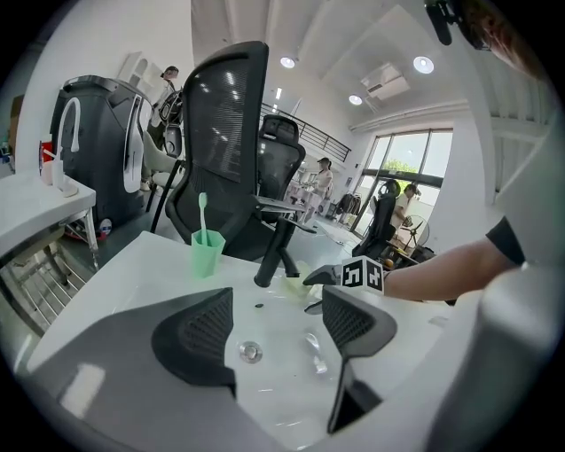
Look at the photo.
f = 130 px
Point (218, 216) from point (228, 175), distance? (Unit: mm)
127 millimetres
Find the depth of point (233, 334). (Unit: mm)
187 millimetres
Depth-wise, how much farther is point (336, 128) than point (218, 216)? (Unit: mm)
4769 millimetres
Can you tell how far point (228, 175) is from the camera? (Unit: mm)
333 millimetres
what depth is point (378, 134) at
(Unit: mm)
4419 millimetres
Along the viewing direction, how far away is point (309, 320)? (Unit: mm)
275 millimetres
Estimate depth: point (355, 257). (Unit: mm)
252 millimetres
